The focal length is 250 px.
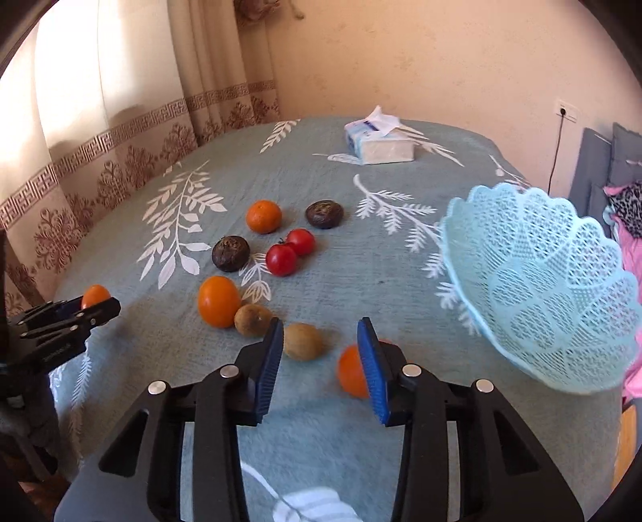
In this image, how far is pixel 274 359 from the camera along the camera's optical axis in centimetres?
9.4

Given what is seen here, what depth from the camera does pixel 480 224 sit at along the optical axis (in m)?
0.202

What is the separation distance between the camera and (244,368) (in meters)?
0.080

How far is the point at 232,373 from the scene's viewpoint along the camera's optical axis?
74 mm

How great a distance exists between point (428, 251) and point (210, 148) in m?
0.603

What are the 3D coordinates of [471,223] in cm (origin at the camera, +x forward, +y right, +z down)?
(19.9, 14.5, -3.8)

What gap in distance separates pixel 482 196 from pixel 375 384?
0.715ft

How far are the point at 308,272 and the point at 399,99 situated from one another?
3.610 ft

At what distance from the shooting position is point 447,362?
14.6 cm

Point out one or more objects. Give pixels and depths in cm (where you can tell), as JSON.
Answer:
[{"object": "light blue lattice basket", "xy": [542, 289]}, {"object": "wall socket", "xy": [565, 111]}, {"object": "tissue box", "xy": [379, 144], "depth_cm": 35.5}, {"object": "kiwi", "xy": [302, 341], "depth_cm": 15.5}, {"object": "small orange", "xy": [351, 372], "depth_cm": 12.9}]

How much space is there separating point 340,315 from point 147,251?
0.278 m

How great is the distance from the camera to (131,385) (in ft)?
0.485

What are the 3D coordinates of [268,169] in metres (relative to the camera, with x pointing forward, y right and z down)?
(0.409, -0.086, -0.166)

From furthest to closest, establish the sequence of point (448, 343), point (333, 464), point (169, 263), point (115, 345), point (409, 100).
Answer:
1. point (409, 100)
2. point (169, 263)
3. point (115, 345)
4. point (448, 343)
5. point (333, 464)

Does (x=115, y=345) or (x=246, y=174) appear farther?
(x=246, y=174)

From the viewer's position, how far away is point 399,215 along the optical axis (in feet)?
0.885

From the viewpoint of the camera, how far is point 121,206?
0.391 metres

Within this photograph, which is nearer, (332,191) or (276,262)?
(276,262)
